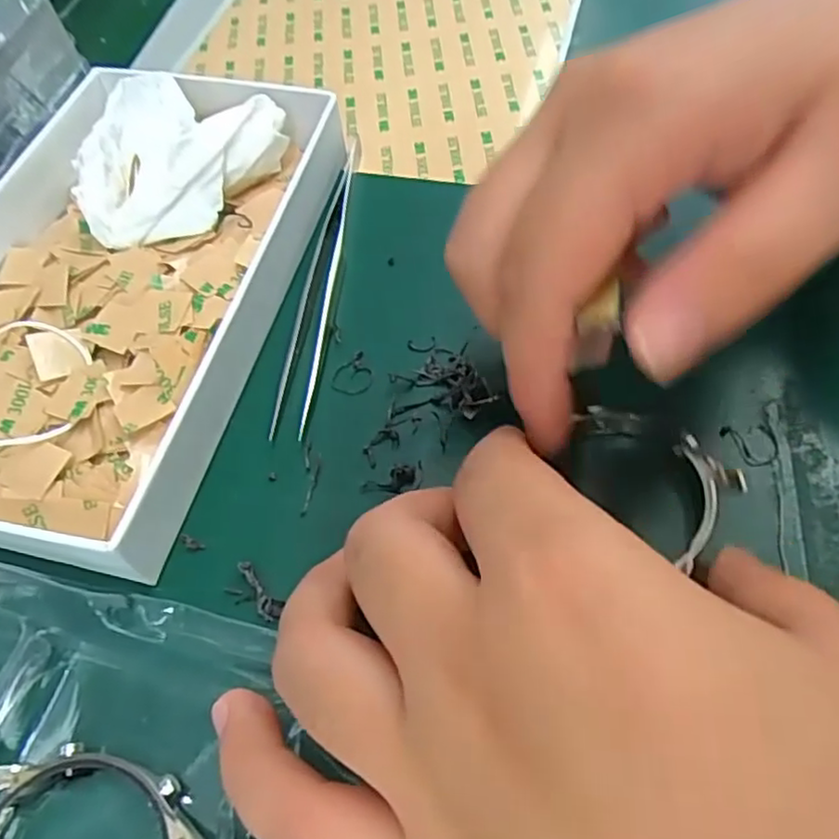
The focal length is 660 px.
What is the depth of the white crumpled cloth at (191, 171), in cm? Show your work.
Endpoints: (73, 160), (281, 160)
Physical span ≈ 7.3 cm
Apparent span = 281 - 73 = 208 px
Depth = focal length · physical span / apparent span = 660 · 7.3 / 208 = 23.2 cm
